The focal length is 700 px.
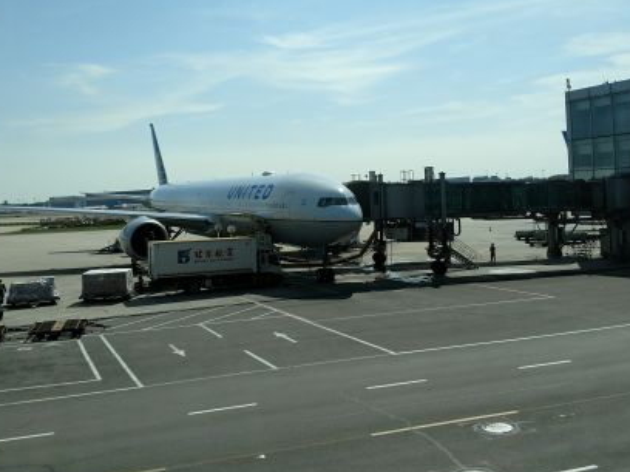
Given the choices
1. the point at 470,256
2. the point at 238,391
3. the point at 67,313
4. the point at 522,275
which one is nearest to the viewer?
the point at 238,391

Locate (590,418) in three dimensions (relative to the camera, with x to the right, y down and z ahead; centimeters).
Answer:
(581, 384, 1491)

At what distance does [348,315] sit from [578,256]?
27.6m

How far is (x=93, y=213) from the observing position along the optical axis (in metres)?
49.9

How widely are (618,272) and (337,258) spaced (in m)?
20.6

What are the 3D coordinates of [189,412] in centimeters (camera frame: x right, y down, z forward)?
(-292, 409, 1662)

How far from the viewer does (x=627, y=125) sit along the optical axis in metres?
47.8

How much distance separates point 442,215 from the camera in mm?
43851

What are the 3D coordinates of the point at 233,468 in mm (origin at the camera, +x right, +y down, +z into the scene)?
(-1447, 4148, 12847)

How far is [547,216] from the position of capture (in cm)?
4991

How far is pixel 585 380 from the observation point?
1817 centimetres

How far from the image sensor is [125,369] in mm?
21636

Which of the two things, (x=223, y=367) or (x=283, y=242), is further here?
(x=283, y=242)

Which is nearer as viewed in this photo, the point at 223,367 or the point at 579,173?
the point at 223,367

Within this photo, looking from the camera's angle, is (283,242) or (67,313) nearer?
(67,313)

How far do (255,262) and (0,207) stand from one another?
2717cm

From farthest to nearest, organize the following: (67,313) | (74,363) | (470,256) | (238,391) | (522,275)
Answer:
(470,256) > (522,275) > (67,313) > (74,363) > (238,391)

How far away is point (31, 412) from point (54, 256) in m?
51.3

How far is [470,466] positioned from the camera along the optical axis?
12.5 m

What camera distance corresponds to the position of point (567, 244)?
61.7m

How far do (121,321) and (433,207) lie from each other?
72.2 ft

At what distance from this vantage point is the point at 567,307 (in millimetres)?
30334

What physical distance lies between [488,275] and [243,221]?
52.0 feet
